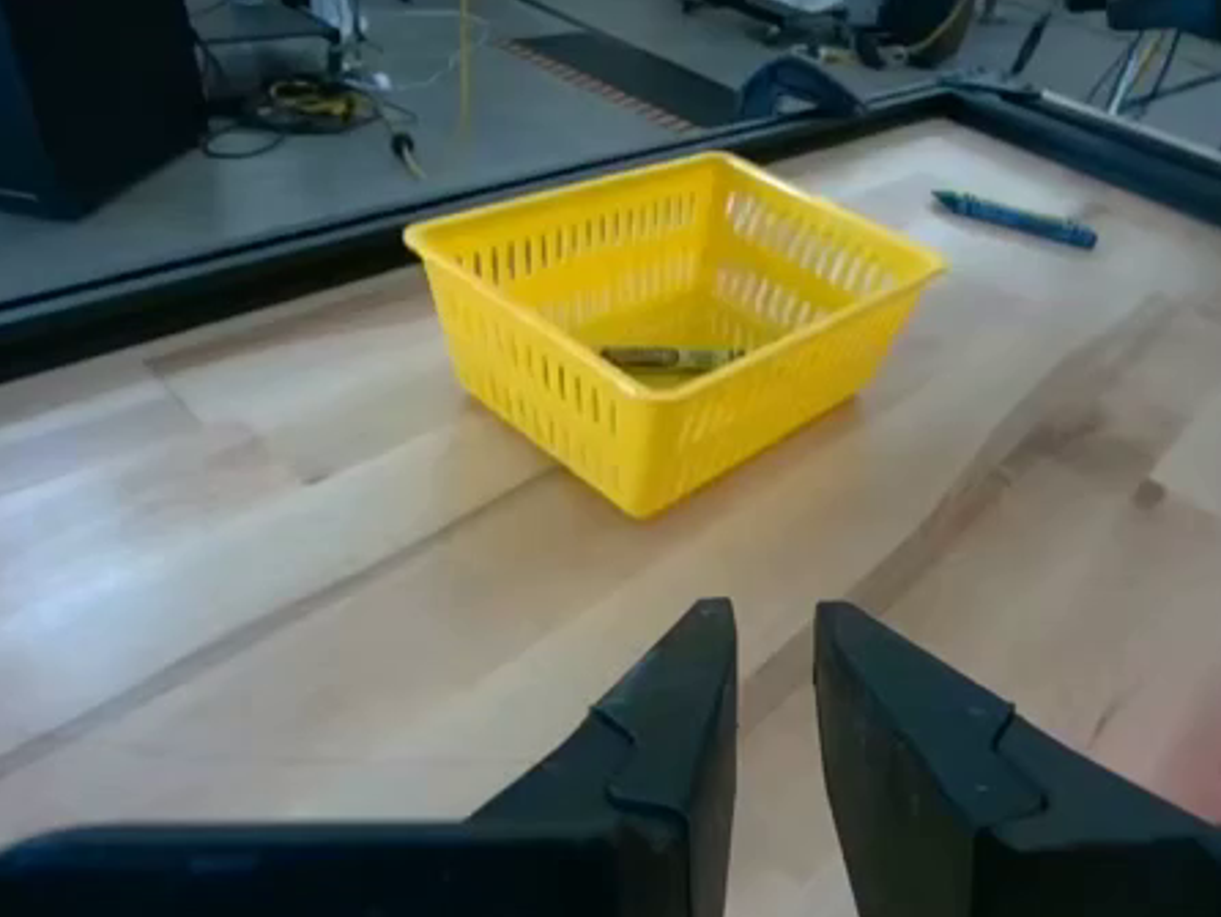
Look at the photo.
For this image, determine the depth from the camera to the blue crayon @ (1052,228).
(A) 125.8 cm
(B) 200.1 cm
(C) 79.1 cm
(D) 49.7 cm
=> D
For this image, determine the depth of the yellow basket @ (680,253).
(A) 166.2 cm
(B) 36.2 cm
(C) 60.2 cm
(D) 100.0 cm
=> B
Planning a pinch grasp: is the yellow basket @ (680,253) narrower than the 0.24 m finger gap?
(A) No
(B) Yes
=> B
